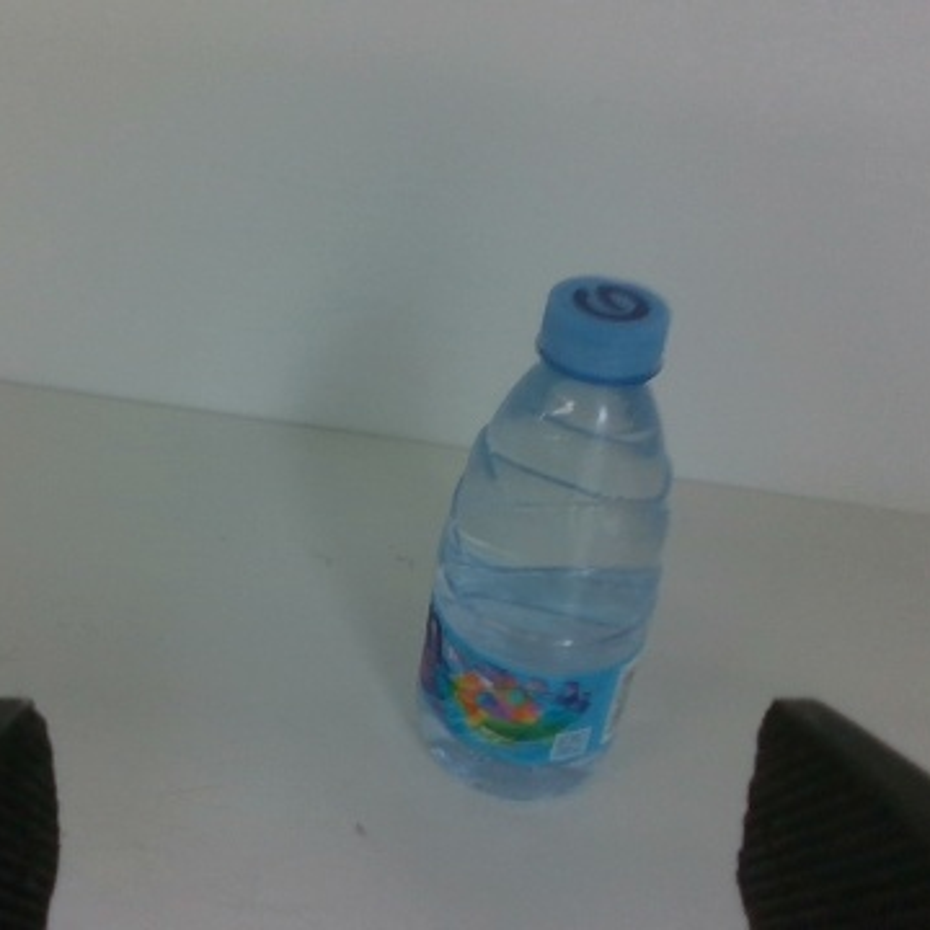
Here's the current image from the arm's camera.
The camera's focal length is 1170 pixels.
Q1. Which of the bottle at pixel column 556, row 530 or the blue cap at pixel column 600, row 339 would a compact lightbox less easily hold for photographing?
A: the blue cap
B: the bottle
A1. B

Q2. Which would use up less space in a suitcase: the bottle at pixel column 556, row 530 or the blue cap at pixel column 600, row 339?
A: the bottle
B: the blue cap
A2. B

